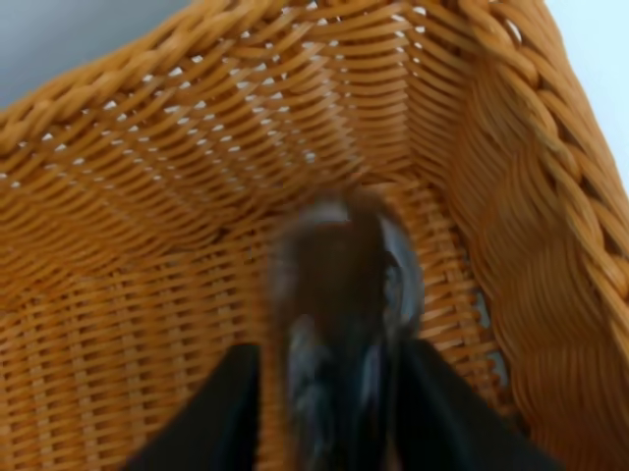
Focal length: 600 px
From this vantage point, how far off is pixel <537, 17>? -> Approx. 13.8 cm
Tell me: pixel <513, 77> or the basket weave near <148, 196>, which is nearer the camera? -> Pixel <513, 77>
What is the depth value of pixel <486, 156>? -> Approx. 17.1 cm
